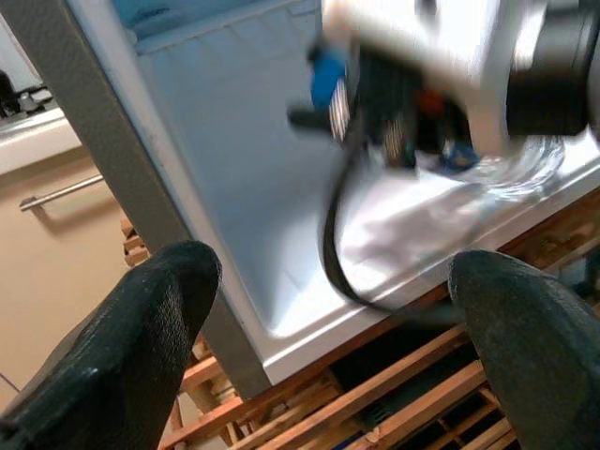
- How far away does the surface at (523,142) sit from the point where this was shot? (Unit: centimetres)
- 13.8 cm
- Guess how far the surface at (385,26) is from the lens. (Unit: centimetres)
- 10.7 cm
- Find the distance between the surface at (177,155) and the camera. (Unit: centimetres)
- 16.4 cm
